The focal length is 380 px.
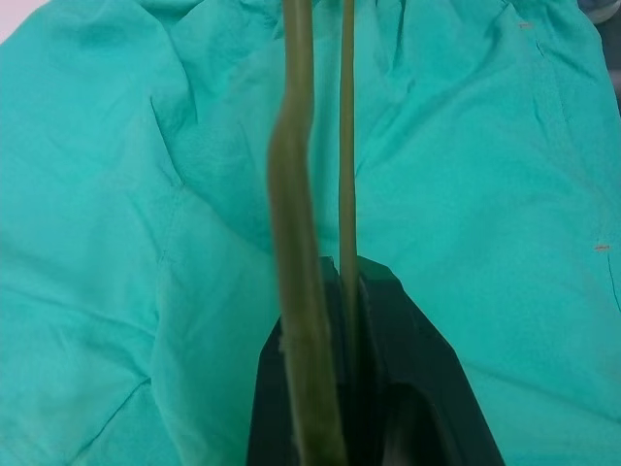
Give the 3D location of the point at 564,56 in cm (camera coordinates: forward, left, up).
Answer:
(19.2, -12.8, 9.0)

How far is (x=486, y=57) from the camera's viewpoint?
0.198 meters

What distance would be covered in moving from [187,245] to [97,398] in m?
0.071

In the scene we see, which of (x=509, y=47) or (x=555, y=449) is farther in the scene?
(x=509, y=47)

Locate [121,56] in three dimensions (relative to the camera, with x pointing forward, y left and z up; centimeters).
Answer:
(21.9, 11.0, 10.3)

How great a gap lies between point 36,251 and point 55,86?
10.4 cm

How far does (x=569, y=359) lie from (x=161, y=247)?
0.170 meters

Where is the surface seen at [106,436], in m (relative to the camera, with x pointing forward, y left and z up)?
(0.147, 0.080, -0.079)

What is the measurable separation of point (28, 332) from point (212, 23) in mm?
186

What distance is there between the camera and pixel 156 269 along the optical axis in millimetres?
165

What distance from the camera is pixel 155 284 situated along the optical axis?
162mm

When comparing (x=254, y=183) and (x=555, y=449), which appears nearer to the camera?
(x=555, y=449)

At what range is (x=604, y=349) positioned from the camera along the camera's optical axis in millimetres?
143

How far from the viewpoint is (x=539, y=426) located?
134 millimetres

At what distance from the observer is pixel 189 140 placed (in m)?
0.195

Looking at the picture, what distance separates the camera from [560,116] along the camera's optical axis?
0.180m

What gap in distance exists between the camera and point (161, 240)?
0.171m

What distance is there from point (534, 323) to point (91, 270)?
0.193 m

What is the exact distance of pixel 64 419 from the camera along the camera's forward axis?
0.498 ft
